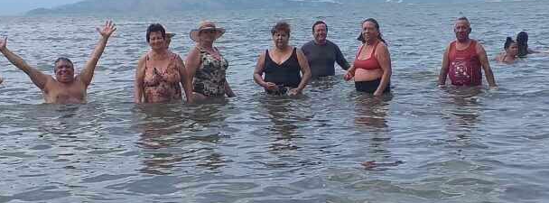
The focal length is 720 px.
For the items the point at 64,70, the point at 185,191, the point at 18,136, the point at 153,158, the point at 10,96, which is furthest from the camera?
the point at 10,96

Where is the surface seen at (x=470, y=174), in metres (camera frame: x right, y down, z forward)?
(1.76, 0.66, 6.49)

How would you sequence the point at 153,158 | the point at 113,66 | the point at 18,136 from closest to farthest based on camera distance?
the point at 153,158 → the point at 18,136 → the point at 113,66

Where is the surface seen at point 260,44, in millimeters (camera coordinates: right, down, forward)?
(-592, -2406, 30681)

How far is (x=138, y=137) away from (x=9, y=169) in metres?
1.81

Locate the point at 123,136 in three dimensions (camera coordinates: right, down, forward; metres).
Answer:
(-1.84, 0.43, 8.84)

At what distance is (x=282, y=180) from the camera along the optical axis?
21.2 ft

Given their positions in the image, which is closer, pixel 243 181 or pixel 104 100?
pixel 243 181

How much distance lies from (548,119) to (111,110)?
20.6ft

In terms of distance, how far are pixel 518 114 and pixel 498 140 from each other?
1.97 metres

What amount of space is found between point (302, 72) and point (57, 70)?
149 inches

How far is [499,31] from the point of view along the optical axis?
123 feet

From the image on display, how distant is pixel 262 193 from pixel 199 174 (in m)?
0.92

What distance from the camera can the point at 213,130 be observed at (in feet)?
29.9

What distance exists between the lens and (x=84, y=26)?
260 ft

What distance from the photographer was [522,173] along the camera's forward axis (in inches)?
255

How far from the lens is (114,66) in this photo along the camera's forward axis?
66.6 ft

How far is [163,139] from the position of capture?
8559 mm

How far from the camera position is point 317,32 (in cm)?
1354

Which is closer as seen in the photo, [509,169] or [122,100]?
[509,169]

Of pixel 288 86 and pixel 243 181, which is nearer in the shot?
pixel 243 181

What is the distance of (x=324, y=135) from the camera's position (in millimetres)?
8632

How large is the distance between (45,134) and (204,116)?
85.3 inches
